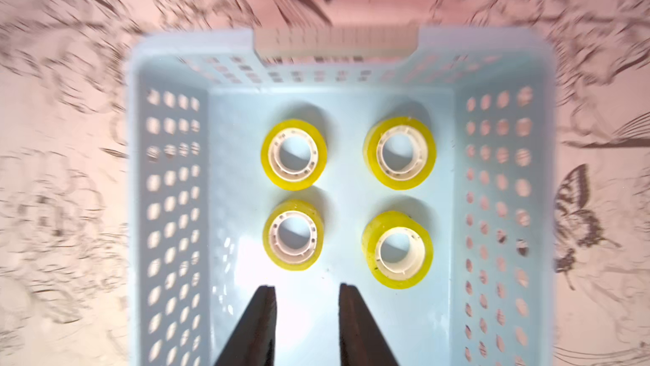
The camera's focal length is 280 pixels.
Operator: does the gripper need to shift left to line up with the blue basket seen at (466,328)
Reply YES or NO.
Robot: NO
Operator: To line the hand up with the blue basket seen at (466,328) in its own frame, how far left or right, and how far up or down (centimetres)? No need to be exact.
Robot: right by 11 cm / down by 11 cm
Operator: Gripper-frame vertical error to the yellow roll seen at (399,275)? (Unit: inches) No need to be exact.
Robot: down by 3 in
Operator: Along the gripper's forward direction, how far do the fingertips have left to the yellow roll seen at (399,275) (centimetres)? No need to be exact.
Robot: 8 cm
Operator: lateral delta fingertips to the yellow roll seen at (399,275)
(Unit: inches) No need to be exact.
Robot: right by 3 in
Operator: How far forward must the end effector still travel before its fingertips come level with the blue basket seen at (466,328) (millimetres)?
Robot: 63 mm
